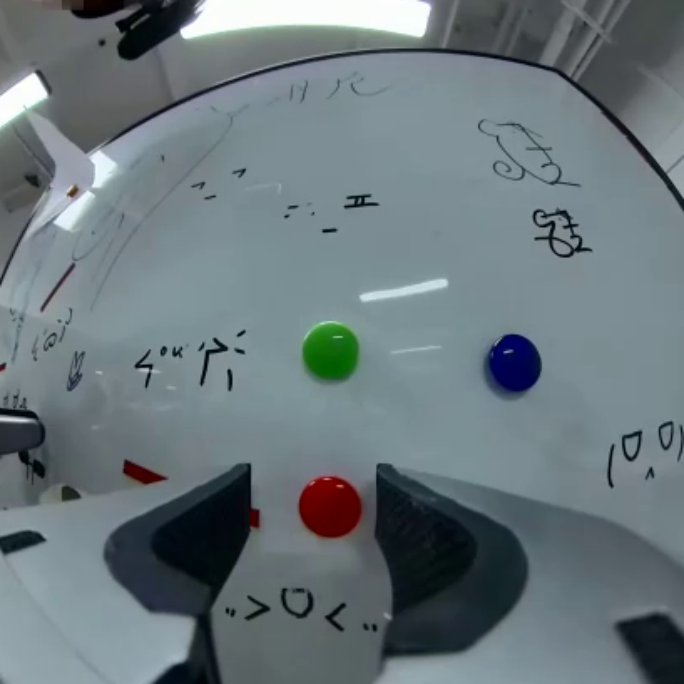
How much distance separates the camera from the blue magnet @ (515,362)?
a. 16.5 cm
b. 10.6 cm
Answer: b.
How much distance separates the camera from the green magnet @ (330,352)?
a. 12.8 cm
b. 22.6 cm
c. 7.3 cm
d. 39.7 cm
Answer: a.
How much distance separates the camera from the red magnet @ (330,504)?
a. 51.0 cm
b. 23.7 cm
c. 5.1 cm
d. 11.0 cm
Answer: d.
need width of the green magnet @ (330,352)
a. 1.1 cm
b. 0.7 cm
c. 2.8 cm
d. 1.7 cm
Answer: c.
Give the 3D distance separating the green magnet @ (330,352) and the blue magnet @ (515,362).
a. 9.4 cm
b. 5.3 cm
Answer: a.
